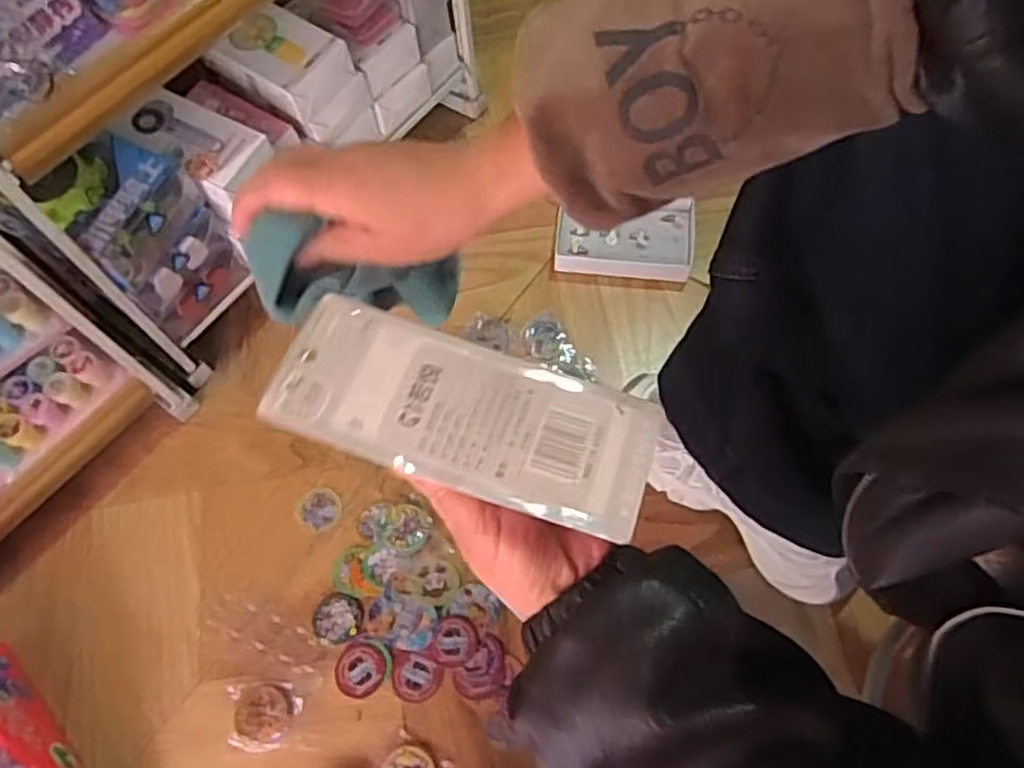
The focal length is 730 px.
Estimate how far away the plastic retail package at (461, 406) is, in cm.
35.4
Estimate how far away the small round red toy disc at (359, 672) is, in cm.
66.7
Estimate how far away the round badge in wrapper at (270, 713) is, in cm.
65.1
